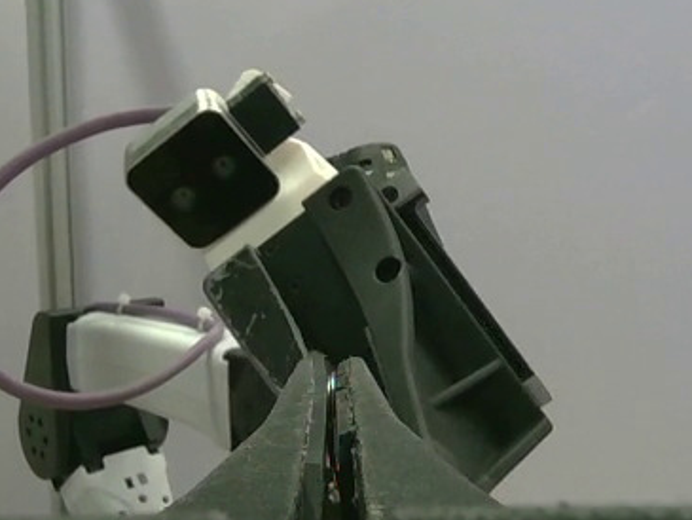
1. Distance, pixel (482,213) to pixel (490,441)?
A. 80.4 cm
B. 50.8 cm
B
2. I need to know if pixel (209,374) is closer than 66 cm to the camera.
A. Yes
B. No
A
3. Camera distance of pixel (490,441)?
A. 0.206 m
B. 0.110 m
A
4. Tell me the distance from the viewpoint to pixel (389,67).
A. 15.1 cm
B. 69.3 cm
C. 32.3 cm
B
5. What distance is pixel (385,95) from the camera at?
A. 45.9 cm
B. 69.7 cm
B
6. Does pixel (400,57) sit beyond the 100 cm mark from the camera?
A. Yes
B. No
B
